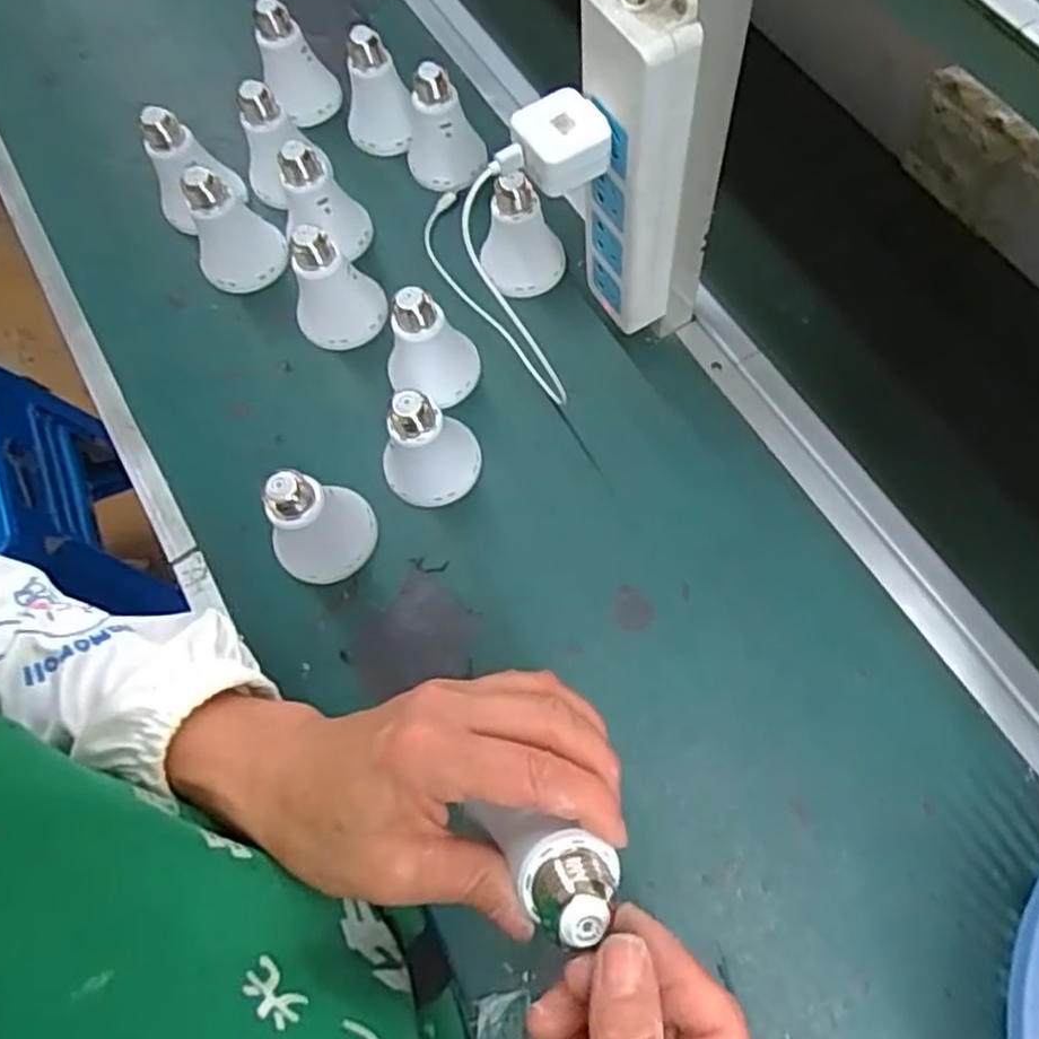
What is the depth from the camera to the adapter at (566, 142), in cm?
40.5
